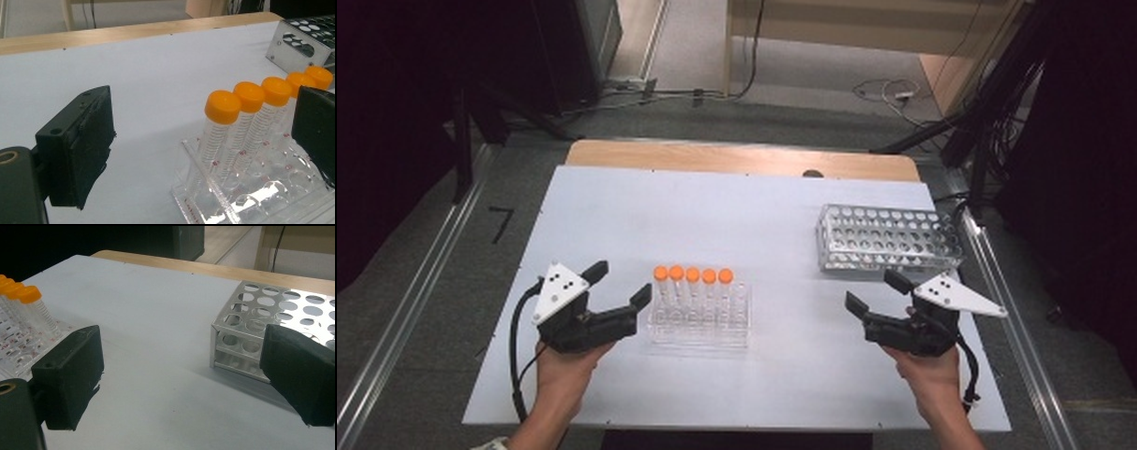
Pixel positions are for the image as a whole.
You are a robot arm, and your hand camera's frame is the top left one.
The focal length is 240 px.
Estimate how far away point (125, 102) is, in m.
0.311
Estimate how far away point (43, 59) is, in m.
0.361
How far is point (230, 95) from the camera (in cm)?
14.9
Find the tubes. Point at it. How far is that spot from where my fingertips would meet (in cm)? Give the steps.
Where the fingertips would meet: pixel (199, 100), depth ~ 11.2 cm
Tubes: pixel (254, 96), depth ~ 15.3 cm
Forward = object depth - fingertip depth = 15.3 - 11.2 = 4.1 cm
Right of the fingertips ~ 3.9 cm
Down from the fingertips ~ -0.2 cm
Total distance = sqrt(forward**2 + right**2 + down**2) = sqrt(4.1**2 + 3.9**2 + (-0.2)**2) = 5.7 cm
